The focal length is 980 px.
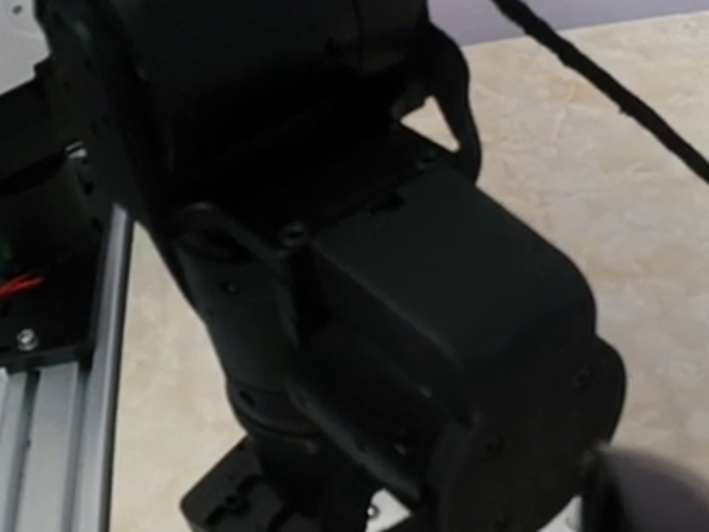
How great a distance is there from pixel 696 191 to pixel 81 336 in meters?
0.360

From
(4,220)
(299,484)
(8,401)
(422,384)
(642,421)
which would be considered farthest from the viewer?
(4,220)

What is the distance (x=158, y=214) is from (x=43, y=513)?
280 millimetres

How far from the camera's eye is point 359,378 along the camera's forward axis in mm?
208

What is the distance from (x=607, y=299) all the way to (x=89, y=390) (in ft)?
0.905

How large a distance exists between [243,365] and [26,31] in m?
0.279

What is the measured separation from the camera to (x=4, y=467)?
472 millimetres

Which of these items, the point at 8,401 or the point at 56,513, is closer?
the point at 56,513

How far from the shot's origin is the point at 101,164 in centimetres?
23.1

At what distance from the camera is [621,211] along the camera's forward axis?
1.822 ft

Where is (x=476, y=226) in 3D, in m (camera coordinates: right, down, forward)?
(0.025, -0.008, 0.200)

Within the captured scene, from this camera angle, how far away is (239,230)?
0.694 feet

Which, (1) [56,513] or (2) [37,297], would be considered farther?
(2) [37,297]

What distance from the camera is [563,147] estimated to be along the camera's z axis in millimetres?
614

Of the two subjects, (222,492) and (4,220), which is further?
(4,220)

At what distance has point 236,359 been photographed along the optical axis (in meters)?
0.265

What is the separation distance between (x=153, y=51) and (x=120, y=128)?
0.070 feet

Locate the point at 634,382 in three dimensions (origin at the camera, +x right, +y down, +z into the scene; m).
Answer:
(0.133, 0.055, 0.453)

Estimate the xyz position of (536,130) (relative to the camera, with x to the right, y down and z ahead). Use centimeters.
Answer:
(11.8, -8.9, 63.3)

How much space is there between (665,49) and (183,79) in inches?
22.84

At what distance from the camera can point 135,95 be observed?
0.201m

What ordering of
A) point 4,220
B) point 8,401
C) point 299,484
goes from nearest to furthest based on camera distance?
point 299,484, point 8,401, point 4,220

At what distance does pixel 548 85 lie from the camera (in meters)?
0.676
